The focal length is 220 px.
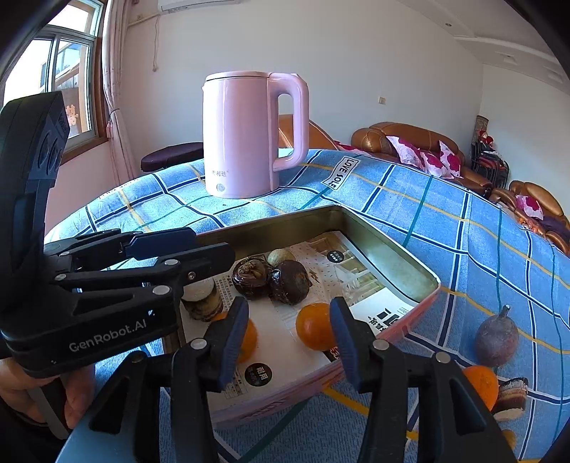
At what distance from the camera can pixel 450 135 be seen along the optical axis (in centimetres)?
244.3

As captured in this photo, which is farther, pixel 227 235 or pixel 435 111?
pixel 435 111

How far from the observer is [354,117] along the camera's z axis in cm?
211.9

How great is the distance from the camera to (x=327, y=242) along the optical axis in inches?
9.83

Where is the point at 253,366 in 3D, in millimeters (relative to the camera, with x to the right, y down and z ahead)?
(-24, 85, 136)

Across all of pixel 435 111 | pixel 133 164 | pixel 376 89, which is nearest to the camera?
pixel 133 164

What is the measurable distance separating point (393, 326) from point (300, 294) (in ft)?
0.261

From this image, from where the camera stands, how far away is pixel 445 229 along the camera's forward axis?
0.869ft

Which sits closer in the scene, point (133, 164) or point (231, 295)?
point (231, 295)

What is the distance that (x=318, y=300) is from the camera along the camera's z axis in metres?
0.188

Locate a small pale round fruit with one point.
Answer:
(280,256)

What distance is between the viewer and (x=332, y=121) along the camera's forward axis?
6.907 feet

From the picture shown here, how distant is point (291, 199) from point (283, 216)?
134mm

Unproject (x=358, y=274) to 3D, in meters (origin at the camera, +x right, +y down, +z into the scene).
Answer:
(0.072, 0.029, 0.213)

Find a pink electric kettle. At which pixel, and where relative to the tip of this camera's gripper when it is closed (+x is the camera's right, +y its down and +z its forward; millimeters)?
(246, 135), offset (-65, -206, 176)

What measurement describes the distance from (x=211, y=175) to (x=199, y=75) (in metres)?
1.985

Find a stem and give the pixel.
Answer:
[504, 311]

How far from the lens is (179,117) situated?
165.7cm

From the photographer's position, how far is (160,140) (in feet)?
5.637

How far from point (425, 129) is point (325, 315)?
10.332 feet
